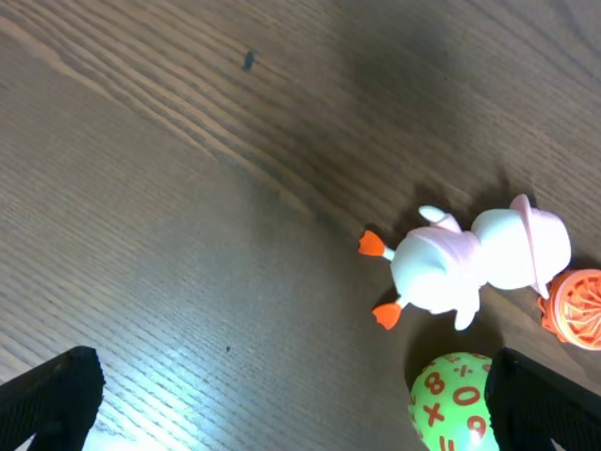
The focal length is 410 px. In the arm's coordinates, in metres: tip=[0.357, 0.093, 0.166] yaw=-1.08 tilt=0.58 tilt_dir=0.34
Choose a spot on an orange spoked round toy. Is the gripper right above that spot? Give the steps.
Orange spoked round toy: at (586, 308)
Spot straight below the gripper: (258, 307)
Error right in the picture ~ 0.211 m
Error up in the picture ~ 0.002 m
Picture right, in the arm's axes = (cos(yaw), sin(yaw)) = (cos(-1.08), sin(-1.08)) = (0.471, -0.882)
Picture up, in the arm's axes = (-sin(yaw), cos(yaw)) = (0.882, 0.471)
Move = error right * picture right + error up * picture up = 0.211 * (0.471, -0.882) + 0.002 * (0.882, 0.471) = (0.101, -0.185) m
Target = tip + move = (0.357, 0.093) + (0.101, -0.185) = (0.458, -0.092) m
Length of the move = sqrt(0.101**2 + (-0.185)**2) = 0.211 m
Lined up (within 0.02 m)? 0.211 >= 0.02, so no
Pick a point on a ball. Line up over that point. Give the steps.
Ball: at (450, 414)
Spot straight below the gripper: (258, 307)
Error right in the picture ~ 0.102 m
Error up in the picture ~ -0.051 m
Picture right, in the arm's axes = (cos(yaw), sin(yaw)) = (cos(-1.08), sin(-1.08)) = (0.471, -0.882)
Picture up, in the arm's axes = (-sin(yaw), cos(yaw)) = (0.882, 0.471)
Move = error right * picture right + error up * picture up = 0.102 * (0.471, -0.882) + (-0.051) * (0.882, 0.471) = (0.003, -0.114) m
Target = tip + move = (0.357, 0.093) + (0.003, -0.114) = (0.360, -0.021) m
Length of the move = sqrt(0.003**2 + (-0.114)**2) = 0.114 m
Lined up to begin with (within 0.02 m)? 0.114 >= 0.02, so no
